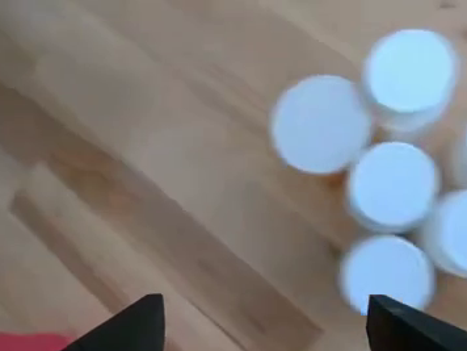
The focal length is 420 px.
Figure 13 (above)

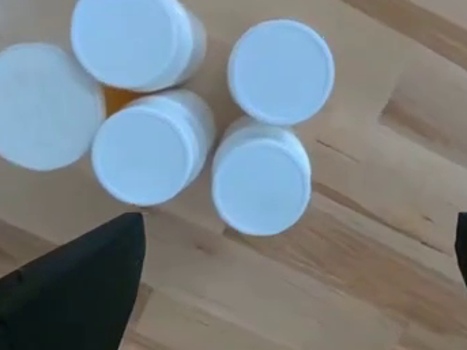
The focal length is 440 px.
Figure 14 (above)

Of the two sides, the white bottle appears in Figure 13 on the right.
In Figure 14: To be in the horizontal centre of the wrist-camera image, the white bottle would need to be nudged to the right.
